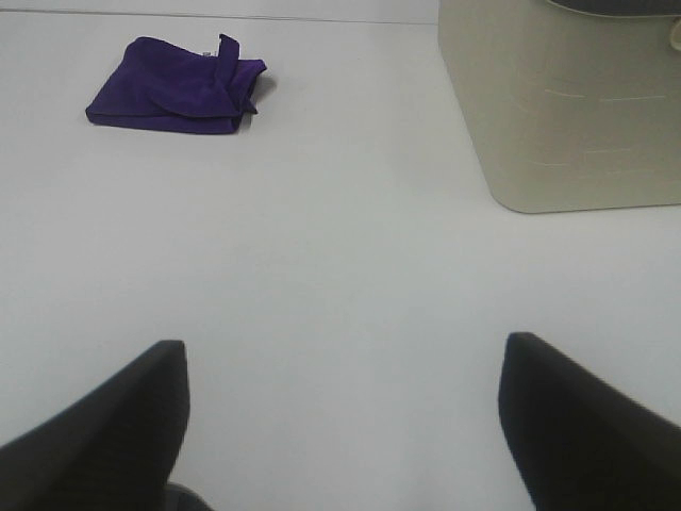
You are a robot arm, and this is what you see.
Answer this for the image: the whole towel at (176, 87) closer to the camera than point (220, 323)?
No.
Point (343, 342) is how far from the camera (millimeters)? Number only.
386
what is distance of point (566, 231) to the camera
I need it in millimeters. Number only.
455
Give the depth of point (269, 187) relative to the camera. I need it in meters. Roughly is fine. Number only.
0.49
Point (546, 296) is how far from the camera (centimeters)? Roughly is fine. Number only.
41
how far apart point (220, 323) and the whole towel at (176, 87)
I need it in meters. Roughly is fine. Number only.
0.28
